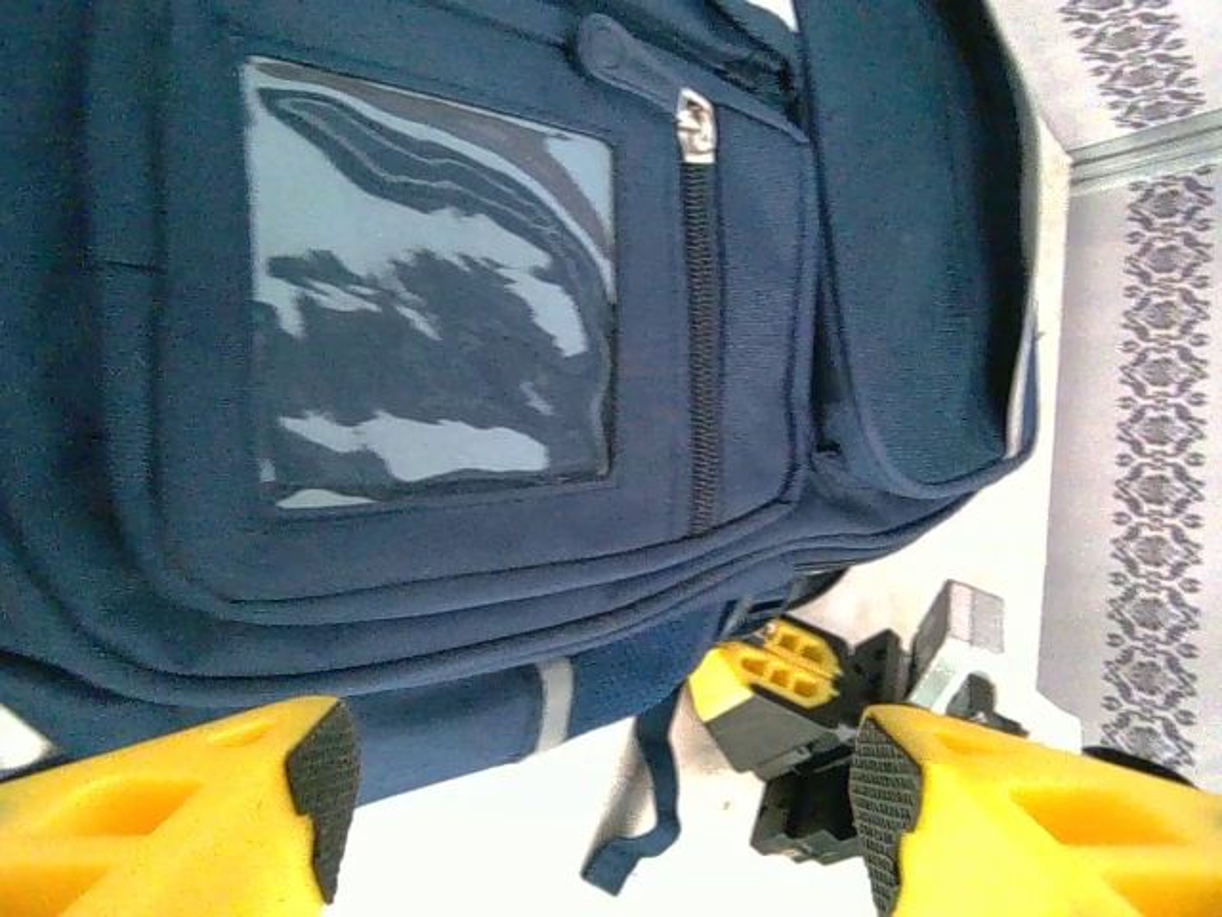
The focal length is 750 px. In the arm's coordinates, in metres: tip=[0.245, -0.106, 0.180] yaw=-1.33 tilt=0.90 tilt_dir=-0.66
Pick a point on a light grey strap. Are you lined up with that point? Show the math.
Light grey strap: at (554, 740)
Spot straight below the gripper: (346, 654)
Offset right in the picture ≈ 0.081 m
Offset up in the picture ≈ -0.039 m
Picture right, in the arm's axes = (cos(yaw), sin(yaw)) = (cos(-1.33), sin(-1.33)) = (0.238, -0.971)
Picture up, in the arm's axes = (-sin(yaw), cos(yaw)) = (0.971, 0.238)
Move = offset right × picture right + offset up × picture up = 0.081 × (0.238, -0.971) + (-0.039) × (0.971, 0.238) = (-0.019, -0.088) m
Target = tip + move = (0.245, -0.106) + (-0.019, -0.088) = (0.226, -0.194) m
Length of the move = √((-0.019)² + (-0.088)²) = 0.090 m
Lined up (within 0.02 m)? 0.090 ≥ 0.02, so no
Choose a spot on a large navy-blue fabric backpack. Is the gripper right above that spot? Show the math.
Large navy-blue fabric backpack: at (464, 348)
Spot straight below the gripper: (346, 654)
Offset right in the picture ≈ 0.018 m
Offset up in the picture ≈ 0.060 m
Picture right, in the arm's axes = (cos(yaw), sin(yaw)) = (cos(-1.33), sin(-1.33)) = (0.238, -0.971)
Picture up, in the arm's axes = (-sin(yaw), cos(yaw)) = (0.971, 0.238)
Move = offset right × picture right + offset up × picture up = 0.018 × (0.238, -0.971) + 0.060 × (0.971, 0.238) = (0.063, -0.003) m
Target = tip + move = (0.245, -0.106) + (0.063, -0.003) = (0.308, -0.109) m
Length of the move = √(0.063² + (-0.003)²) = 0.063 m
Lined up (within 0.02 m)? 0.063 ≥ 0.02, so no
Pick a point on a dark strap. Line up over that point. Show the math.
Dark strap: at (617, 858)
Spot straight below the gripper: (346, 654)
Offset right in the picture ≈ 0.171 m
Offset up in the picture ≈ -0.123 m
Picture right, in the arm's axes = (cos(yaw), sin(yaw)) = (cos(-1.33), sin(-1.33)) = (0.238, -0.971)
Picture up, in the arm's axes = (-sin(yaw), cos(yaw)) = (0.971, 0.238)
Move = offset right × picture right + offset up × picture up = 0.171 × (0.238, -0.971) + (-0.123) × (0.971, 0.238) = (-0.079, -0.195) m
Target = tip + move = (0.245, -0.106) + (-0.079, -0.195) = (0.166, -0.301) m
Length of the move = √((-0.079)² + (-0.195)²) = 0.210 m
Lined up to begin with (within 0.02 m)? 0.210 ≥ 0.02, so no
